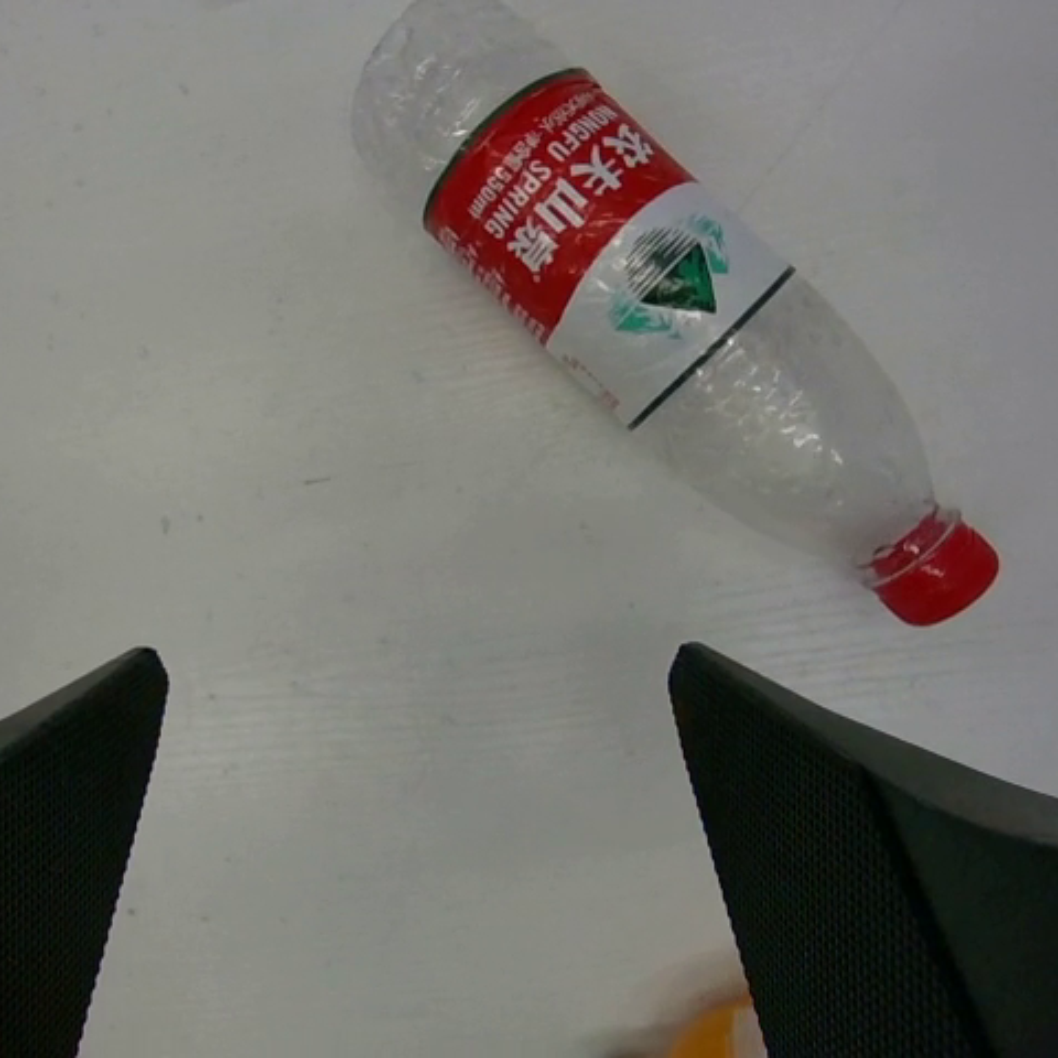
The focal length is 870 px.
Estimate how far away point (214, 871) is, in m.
0.344
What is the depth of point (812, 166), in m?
0.274
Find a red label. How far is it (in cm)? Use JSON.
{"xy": [547, 181], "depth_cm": 23.0}
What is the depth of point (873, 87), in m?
0.268
